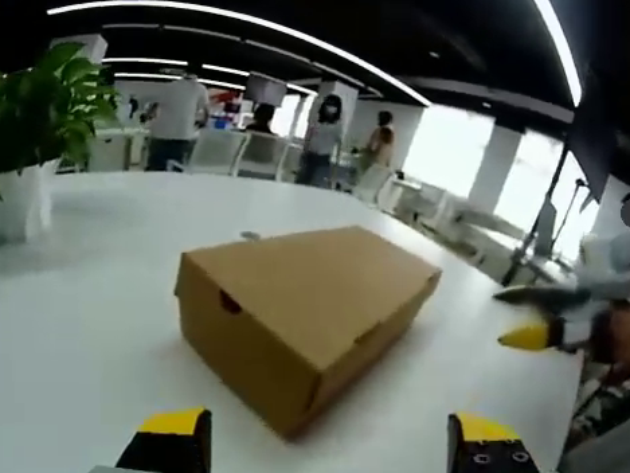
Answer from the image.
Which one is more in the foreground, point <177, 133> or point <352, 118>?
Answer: point <177, 133>
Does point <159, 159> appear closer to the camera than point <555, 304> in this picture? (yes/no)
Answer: No.
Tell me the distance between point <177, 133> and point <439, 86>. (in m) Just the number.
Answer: 4.08
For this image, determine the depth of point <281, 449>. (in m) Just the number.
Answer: 0.17
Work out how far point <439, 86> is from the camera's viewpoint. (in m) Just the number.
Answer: 4.02
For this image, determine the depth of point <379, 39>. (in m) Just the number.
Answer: 3.41
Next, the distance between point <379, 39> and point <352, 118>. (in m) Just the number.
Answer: 2.68
